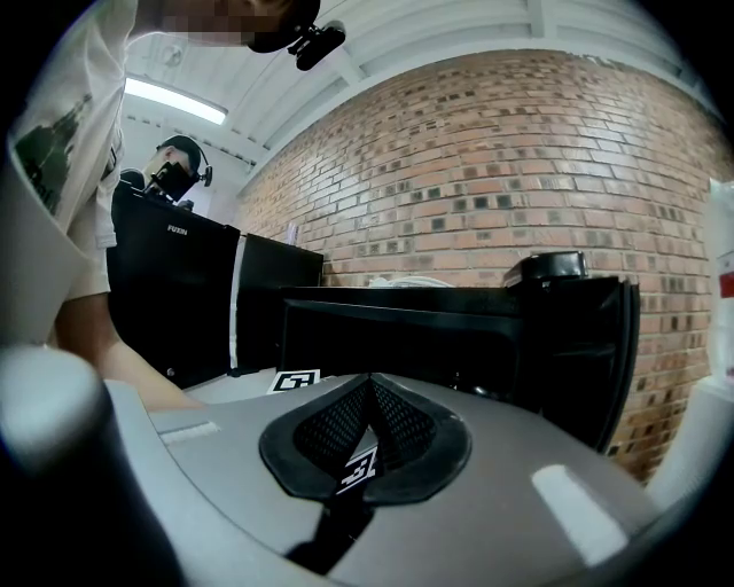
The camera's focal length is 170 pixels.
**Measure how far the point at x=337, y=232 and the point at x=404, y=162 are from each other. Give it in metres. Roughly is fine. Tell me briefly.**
Roughly 0.41 m.

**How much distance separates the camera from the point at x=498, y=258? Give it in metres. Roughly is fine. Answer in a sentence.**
The camera is 0.41 m from the point at x=498, y=258.

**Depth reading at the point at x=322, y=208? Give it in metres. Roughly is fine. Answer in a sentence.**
I'd say 0.84 m.

